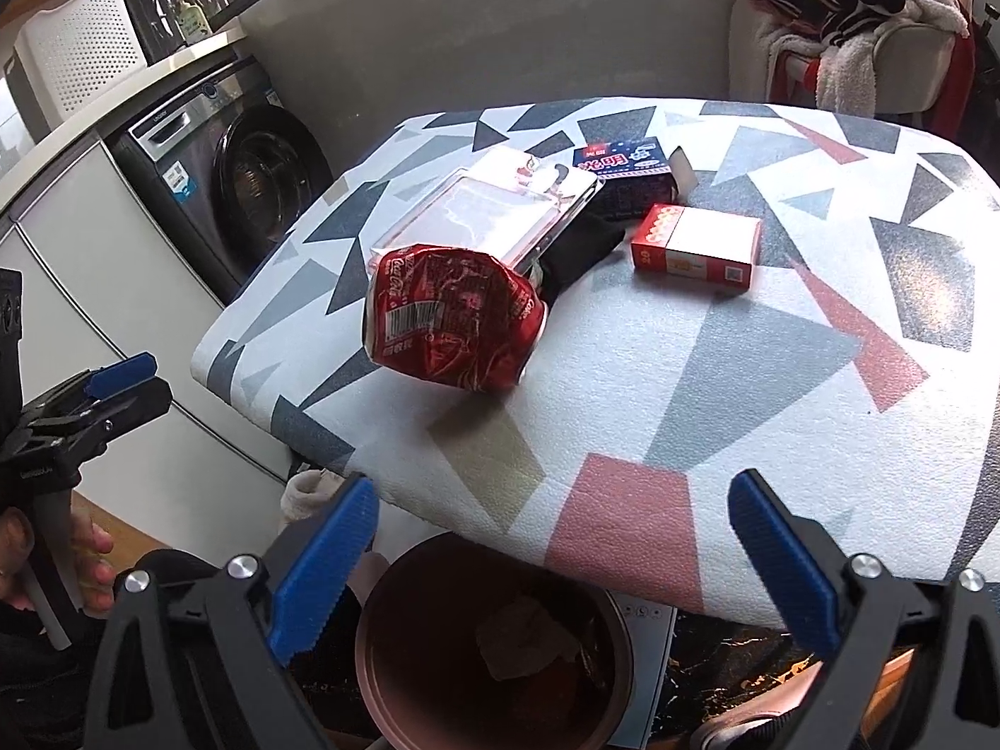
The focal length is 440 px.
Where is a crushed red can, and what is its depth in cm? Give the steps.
Position in the image: (450, 314)
Endpoints: (367, 297), (540, 335)
Size in the image = √((540 - 367)² + (335 - 297)²) = 177 px
Actual size ≈ 9.4 cm
Distance = focal length × actual size / size in the image = 440 × 9.4 / 177 = 23.4 cm
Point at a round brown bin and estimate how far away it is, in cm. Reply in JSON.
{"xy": [458, 723], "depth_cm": 33.4}
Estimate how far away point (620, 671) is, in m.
0.276
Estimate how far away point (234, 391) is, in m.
0.359
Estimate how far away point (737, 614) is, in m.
0.168
